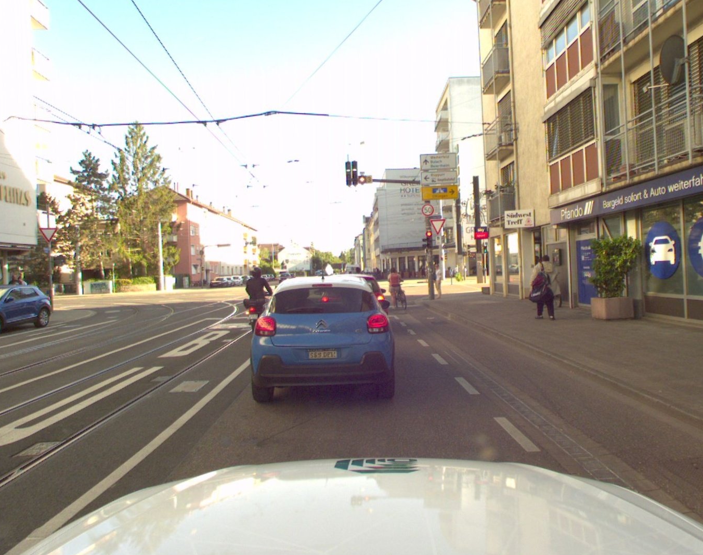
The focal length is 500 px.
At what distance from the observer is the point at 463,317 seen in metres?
14.1

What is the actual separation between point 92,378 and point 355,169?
16982 mm

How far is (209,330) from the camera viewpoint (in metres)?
14.2

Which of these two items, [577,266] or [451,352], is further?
[577,266]

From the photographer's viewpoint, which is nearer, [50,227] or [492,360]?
[492,360]

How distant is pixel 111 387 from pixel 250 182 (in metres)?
15.1

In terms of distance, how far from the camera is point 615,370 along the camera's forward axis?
650 cm

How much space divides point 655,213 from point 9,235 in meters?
24.9

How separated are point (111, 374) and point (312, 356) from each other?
167 inches

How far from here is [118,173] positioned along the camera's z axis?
57.6 meters

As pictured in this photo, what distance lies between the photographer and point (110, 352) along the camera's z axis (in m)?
10.6

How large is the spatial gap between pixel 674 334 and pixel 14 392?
10313mm

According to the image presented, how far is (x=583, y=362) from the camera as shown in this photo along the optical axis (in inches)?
276

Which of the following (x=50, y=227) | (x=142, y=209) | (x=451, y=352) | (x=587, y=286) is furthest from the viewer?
(x=142, y=209)

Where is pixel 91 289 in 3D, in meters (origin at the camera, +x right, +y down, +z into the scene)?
(-29.41, 1.29, 58.56)

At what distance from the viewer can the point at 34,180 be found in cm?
2465

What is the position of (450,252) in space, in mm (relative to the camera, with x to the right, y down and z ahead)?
(13416, -3367, 66852)

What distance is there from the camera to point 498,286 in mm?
22162

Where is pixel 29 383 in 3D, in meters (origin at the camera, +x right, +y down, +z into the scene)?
(-4.73, 1.54, 7.66)

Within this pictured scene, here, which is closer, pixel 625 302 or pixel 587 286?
pixel 625 302

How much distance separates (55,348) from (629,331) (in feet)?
39.5

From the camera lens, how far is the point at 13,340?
1426 cm

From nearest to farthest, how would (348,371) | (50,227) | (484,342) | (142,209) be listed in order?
(348,371) → (484,342) → (50,227) → (142,209)
